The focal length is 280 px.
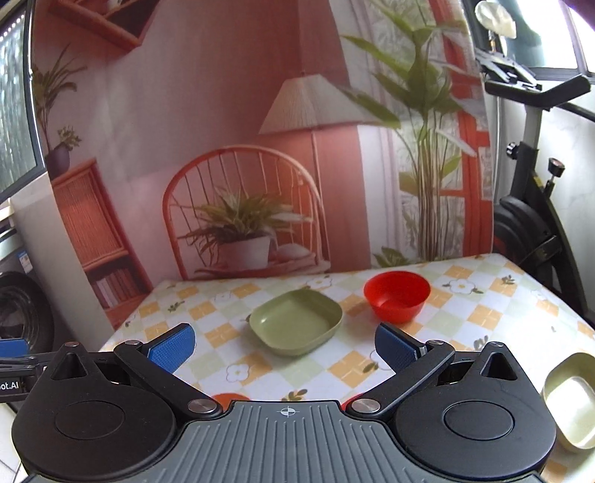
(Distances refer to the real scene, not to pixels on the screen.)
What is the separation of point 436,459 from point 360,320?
45.0 centimetres

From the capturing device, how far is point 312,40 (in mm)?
479

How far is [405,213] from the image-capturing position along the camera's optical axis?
67.2 cm

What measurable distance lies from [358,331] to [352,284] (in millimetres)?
150

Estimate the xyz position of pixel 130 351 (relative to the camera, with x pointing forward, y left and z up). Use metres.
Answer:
(0.080, 0.052, -0.031)

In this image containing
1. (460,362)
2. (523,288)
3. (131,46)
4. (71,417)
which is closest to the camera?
(71,417)

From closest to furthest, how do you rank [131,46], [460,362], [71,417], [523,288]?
[71,417] → [460,362] → [523,288] → [131,46]

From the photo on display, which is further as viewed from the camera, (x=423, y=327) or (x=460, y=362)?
(x=423, y=327)

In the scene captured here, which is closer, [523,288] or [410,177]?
[523,288]

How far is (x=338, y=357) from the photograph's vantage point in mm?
403

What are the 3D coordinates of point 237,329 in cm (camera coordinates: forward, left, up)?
(51.2, 9.0, -13.3)

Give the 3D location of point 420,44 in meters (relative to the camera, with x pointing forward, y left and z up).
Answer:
(0.466, -0.332, 0.529)

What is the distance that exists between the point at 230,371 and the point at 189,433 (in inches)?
15.93

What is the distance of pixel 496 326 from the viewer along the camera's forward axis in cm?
35.7

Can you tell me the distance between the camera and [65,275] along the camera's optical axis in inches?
42.03

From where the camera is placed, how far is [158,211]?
672 mm

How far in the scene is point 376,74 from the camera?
1.695 ft

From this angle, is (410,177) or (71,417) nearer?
(71,417)

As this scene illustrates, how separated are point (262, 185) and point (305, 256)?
22.5cm

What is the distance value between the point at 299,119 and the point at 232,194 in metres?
0.240

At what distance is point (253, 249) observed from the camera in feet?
2.444

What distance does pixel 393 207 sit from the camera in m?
0.671

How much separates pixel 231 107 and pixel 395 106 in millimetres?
385
